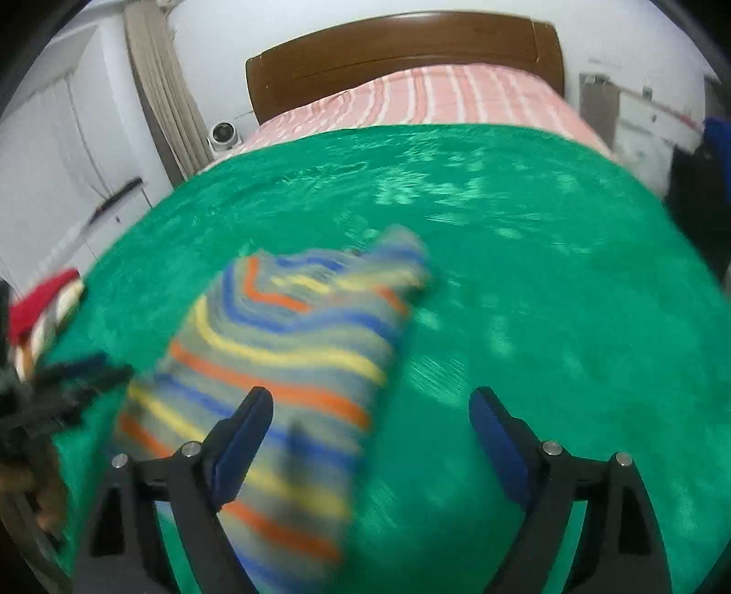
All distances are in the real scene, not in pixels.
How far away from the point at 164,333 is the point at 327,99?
1427 mm

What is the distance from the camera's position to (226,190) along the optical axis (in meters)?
0.591

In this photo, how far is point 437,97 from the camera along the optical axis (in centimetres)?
80.5

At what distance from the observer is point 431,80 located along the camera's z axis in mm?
832

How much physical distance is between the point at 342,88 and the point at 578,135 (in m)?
1.154

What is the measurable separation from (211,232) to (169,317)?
0.685ft

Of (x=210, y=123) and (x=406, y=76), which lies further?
(x=210, y=123)

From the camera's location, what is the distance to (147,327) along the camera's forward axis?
10.62 inches

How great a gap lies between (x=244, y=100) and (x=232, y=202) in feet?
5.094

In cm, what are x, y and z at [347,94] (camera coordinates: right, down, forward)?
(-10.4, -106.2, 106.0)

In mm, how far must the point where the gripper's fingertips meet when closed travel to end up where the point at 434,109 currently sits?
1049

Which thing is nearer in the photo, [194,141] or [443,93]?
[443,93]

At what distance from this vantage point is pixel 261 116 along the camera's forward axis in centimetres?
133.3

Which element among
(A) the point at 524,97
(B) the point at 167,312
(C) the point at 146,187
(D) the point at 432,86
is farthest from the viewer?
(C) the point at 146,187

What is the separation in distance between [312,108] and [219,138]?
30.43 inches

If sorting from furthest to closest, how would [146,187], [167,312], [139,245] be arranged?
[146,187], [139,245], [167,312]

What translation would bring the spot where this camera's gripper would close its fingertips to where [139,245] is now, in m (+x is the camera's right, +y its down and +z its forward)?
(-0.582, -0.203, 0.382)

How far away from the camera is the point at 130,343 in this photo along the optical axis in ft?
0.836

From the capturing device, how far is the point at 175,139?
1.359m

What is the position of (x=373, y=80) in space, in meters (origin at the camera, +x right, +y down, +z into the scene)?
(0.022, -1.098, 0.989)

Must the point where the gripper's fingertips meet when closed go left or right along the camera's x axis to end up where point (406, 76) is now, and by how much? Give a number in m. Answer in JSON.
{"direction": "right", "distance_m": 0.165}

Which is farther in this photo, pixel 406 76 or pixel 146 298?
pixel 406 76

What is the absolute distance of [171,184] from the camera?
62.71 inches

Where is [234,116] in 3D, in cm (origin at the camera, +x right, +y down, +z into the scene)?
(-95.3, -137.6, 144.0)

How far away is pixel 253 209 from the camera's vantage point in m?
0.447

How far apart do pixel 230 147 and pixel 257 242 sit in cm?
172.5
